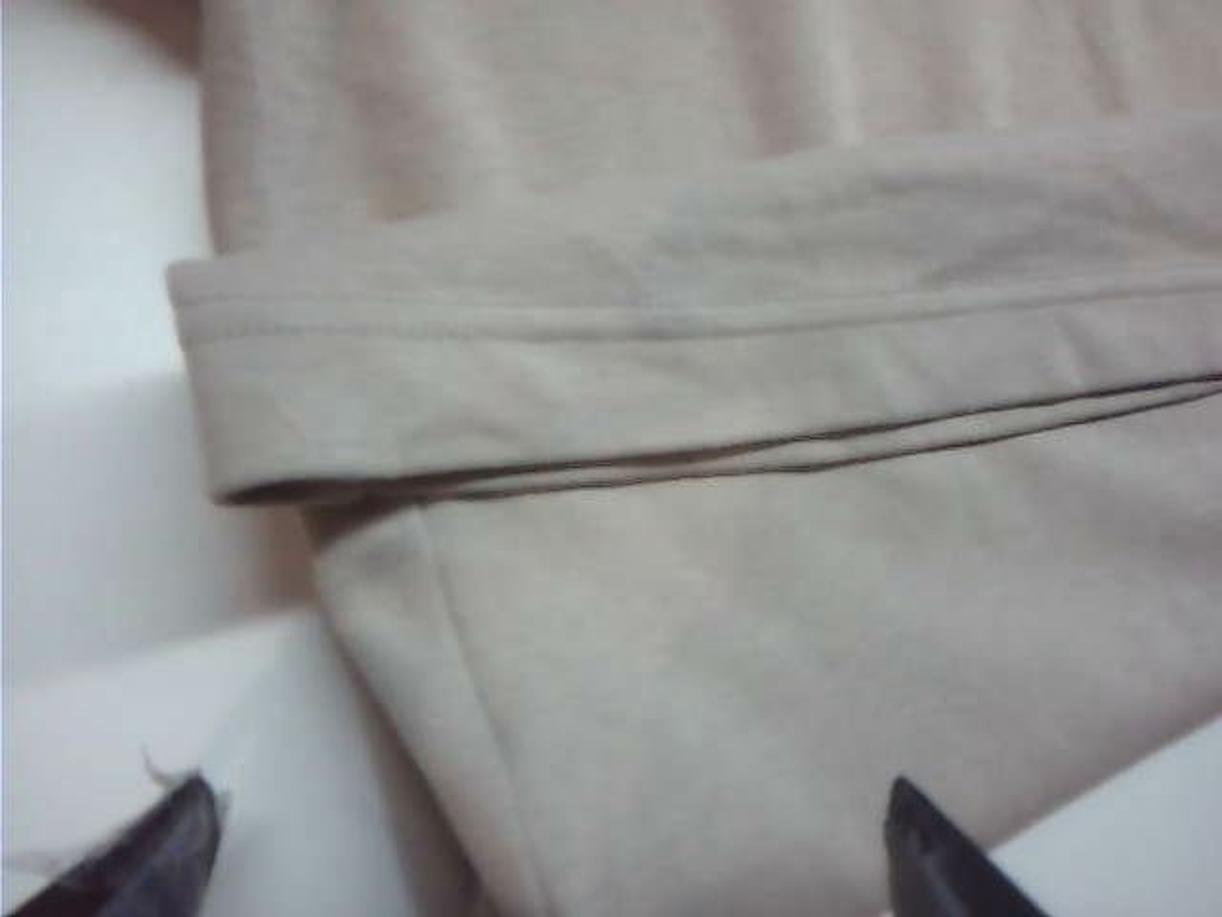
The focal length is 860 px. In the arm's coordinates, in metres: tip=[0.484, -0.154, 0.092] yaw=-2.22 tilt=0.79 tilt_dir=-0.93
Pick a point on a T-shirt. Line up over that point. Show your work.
T-shirt: at (764, 633)
Going straight down, the gripper lands at: (506, 781)
Error right in the image ≈ 0.045 m
Error up in the image ≈ 0.022 m
Image right, in the arm's axes = (cos(yaw), sin(yaw)) = (cos(-2.22), sin(-2.22)) = (-0.605, -0.797)
Image up, in the arm's axes = (-sin(yaw), cos(yaw)) = (0.797, -0.605)
Move = error right × image right + error up × image up = 0.045 × (-0.605, -0.797) + 0.022 × (0.797, -0.605) = (-0.010, -0.049) m
Target = tip + move = (0.484, -0.154) + (-0.010, -0.049) = (0.474, -0.203) m
Distance to move = √((-0.010)² + (-0.049)²) = 0.050 m
Lined up before moving (within 0.02 m)? 0.050 ≥ 0.02, so no
